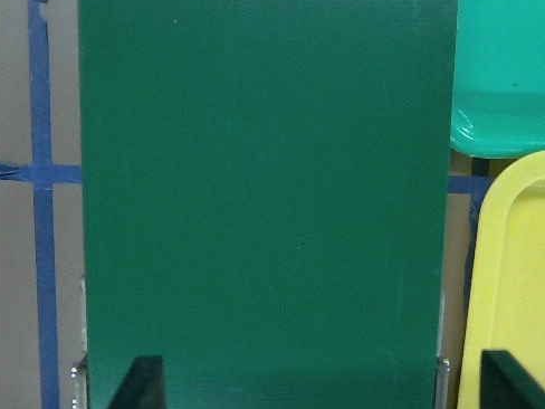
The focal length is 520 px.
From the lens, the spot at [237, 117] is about 20.6 cm away.
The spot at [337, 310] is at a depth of 22.3 cm.
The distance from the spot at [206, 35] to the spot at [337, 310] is 12.5 cm.
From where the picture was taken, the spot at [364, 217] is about 21.6 cm away.
